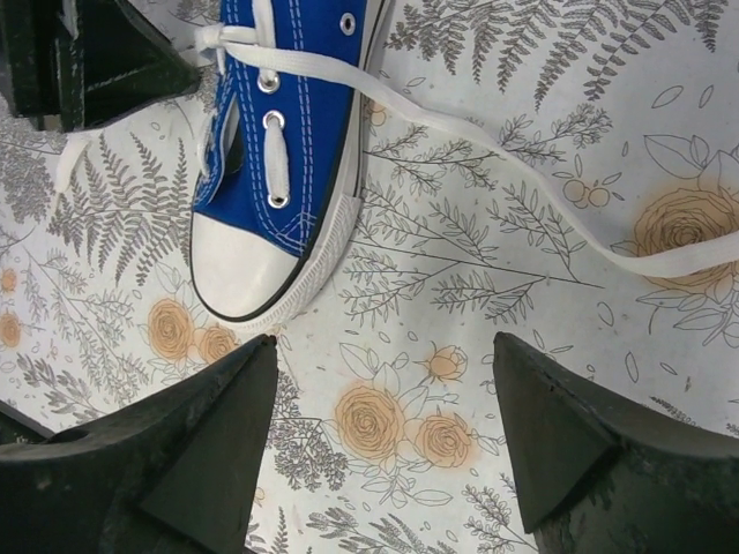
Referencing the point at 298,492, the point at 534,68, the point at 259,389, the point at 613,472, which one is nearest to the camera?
the point at 613,472

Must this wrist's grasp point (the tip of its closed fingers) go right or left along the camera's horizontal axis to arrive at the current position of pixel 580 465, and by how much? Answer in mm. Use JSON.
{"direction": "right", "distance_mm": 30}

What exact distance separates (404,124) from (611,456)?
0.205 m

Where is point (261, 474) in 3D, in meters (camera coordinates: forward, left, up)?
(0.297, 0.064, -0.118)

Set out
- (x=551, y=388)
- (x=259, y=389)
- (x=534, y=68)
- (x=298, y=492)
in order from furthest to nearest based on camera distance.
(x=298, y=492) > (x=534, y=68) > (x=259, y=389) > (x=551, y=388)

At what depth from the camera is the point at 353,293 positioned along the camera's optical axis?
0.263 m

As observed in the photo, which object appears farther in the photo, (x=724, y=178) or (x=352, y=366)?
(x=352, y=366)

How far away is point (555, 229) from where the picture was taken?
0.713ft

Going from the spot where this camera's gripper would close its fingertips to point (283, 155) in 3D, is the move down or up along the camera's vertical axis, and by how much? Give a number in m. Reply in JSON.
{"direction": "up", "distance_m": 0.073}

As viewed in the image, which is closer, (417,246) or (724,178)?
(724,178)

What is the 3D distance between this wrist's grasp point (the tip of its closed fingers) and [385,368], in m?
0.112

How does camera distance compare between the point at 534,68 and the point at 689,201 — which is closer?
the point at 689,201

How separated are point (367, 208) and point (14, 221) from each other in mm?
304

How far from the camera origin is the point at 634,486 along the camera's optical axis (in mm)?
62

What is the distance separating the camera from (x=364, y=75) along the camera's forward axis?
0.220 m

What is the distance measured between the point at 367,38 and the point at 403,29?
2.1 cm

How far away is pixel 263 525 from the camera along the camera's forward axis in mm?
299

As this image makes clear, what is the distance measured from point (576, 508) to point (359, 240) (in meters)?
0.192

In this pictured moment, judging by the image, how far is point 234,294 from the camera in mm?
246

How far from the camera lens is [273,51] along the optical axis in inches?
7.85

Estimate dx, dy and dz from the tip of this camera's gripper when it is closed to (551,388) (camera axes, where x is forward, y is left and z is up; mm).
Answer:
(-53, -31, -2)

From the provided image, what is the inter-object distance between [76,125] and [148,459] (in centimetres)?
22.2

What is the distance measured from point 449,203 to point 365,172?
0.048 m

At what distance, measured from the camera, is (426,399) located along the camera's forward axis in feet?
0.815

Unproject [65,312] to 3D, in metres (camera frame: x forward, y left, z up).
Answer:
(0.370, 0.222, -0.026)

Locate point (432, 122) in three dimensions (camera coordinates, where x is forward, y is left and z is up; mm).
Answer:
(231, -29, 71)

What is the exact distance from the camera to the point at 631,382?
20.7 centimetres
